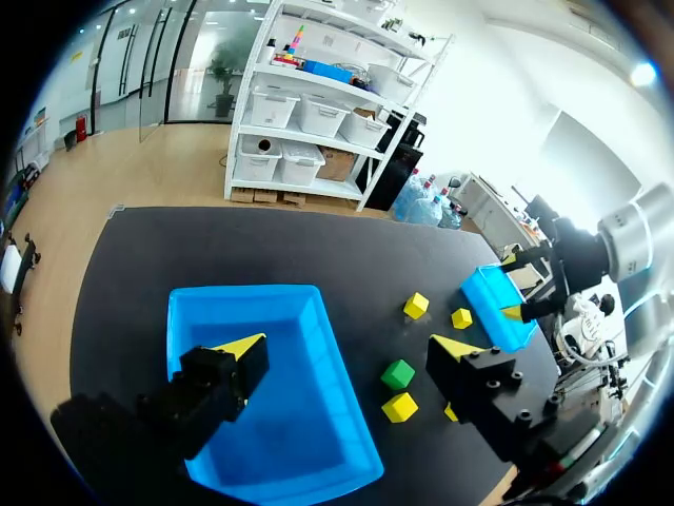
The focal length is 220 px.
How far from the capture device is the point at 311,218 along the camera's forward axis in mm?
446

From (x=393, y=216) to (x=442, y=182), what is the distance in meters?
1.27

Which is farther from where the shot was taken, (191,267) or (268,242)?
(268,242)

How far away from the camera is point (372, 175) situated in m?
1.74

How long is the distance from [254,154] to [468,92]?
2489mm

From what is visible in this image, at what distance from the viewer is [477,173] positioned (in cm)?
273.8

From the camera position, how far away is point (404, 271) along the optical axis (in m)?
0.45

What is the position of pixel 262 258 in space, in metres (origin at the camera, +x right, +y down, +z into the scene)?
(-0.134, 0.002, 0.335)

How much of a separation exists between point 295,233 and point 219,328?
22.4 centimetres

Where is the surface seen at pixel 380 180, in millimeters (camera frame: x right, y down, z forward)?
(292, -669, 1838)

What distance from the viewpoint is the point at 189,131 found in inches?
74.46

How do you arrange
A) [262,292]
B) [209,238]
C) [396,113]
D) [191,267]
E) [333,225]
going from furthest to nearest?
[396,113], [333,225], [209,238], [191,267], [262,292]

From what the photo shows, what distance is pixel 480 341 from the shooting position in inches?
15.81

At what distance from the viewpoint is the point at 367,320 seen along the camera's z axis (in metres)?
0.34

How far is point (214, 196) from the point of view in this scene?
1404 mm

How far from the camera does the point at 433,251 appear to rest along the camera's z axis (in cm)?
55.7

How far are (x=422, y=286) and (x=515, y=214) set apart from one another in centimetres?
245.3

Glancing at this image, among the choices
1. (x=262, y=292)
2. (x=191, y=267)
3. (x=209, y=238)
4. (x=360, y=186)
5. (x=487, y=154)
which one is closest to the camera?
(x=262, y=292)

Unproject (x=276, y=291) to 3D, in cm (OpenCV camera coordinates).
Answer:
(-7.8, 3.7, 23.3)

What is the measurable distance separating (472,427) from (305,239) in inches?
18.25

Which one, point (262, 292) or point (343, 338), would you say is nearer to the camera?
point (262, 292)

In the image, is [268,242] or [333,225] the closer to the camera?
[268,242]

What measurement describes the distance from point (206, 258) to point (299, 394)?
0.23 meters
